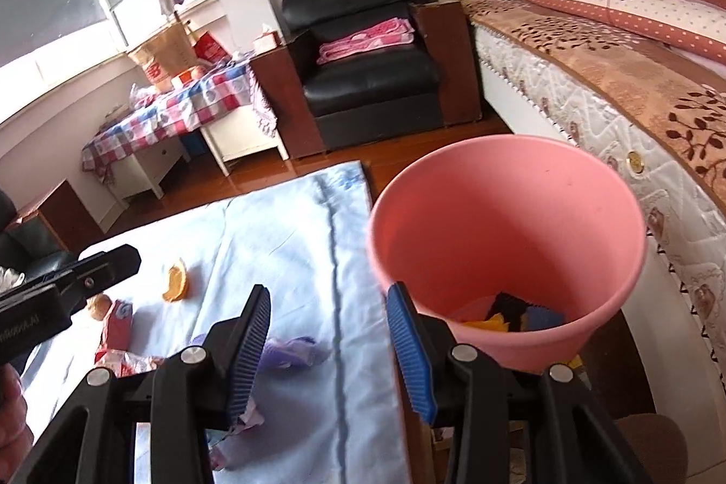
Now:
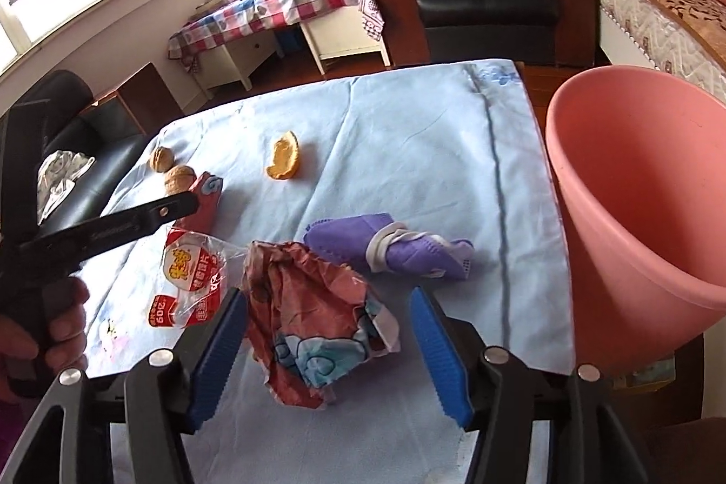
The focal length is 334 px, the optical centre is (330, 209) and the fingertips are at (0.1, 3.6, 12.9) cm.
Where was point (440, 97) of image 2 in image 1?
[295, 211]
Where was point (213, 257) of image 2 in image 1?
[131, 369]
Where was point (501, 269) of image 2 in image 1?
[335, 354]
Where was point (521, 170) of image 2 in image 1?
[354, 269]
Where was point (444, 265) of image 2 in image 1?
[288, 358]
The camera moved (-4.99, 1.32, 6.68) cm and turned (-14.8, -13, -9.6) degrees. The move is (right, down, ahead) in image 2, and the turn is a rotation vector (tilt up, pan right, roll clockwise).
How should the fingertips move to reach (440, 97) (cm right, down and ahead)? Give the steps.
Same point in image 1: (295, 211)
Lens distortion: too large to triangulate
Depth by eye ~ 28.1 cm
Right of the camera ~ 10.0 cm
Down from the camera ~ -10.3 cm
From the fingertips = (right, down, depth) - fingertips = (10.0, -10.3, 28.1) - (0.1, 3.6, 12.9) = (9.9, -13.9, 15.2) cm
Between the fingers? no
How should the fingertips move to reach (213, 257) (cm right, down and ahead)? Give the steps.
Same point in image 1: (131, 369)
Lens distortion: too large to triangulate
Depth by eye ~ 22.7 cm
Right of the camera ~ -8.4 cm
Down from the camera ~ 3.4 cm
From the fingertips = (right, down, depth) - fingertips = (-8.4, 3.4, 22.7) - (0.1, 3.6, 12.9) = (-8.5, -0.2, 9.8) cm
Between the fingers? no
